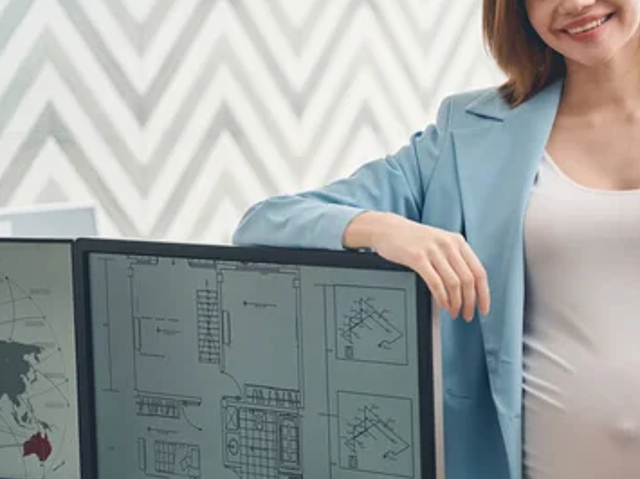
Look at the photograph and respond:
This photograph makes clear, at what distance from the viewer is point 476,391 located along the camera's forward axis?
1.55 metres

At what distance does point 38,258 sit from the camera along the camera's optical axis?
1.49 meters

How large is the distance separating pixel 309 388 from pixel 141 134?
171 cm

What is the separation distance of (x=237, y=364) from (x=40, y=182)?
149cm

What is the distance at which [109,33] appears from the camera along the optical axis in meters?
2.86

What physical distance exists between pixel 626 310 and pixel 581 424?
0.14 meters

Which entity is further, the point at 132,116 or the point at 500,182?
the point at 132,116

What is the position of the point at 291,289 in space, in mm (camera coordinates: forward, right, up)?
(1319, -28, -48)

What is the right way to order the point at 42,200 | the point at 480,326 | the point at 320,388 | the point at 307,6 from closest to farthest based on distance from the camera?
the point at 320,388
the point at 480,326
the point at 42,200
the point at 307,6

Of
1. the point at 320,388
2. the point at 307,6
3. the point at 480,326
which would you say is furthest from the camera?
the point at 307,6

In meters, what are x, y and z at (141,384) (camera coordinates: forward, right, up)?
(1.43, -0.19, -0.15)

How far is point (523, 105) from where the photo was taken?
164 centimetres

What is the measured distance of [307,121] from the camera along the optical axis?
331 cm

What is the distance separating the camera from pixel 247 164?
3182mm

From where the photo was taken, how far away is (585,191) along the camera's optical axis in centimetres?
153

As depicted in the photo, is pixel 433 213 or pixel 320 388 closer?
pixel 320 388

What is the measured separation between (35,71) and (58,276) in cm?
134

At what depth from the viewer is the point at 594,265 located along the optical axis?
1.51m

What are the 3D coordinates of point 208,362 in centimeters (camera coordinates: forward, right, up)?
(139, -11, -12)

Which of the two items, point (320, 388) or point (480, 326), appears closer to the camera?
point (320, 388)

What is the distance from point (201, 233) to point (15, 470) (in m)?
1.59

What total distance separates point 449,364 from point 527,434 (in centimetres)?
12

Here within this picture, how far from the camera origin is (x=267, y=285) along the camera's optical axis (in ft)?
4.38
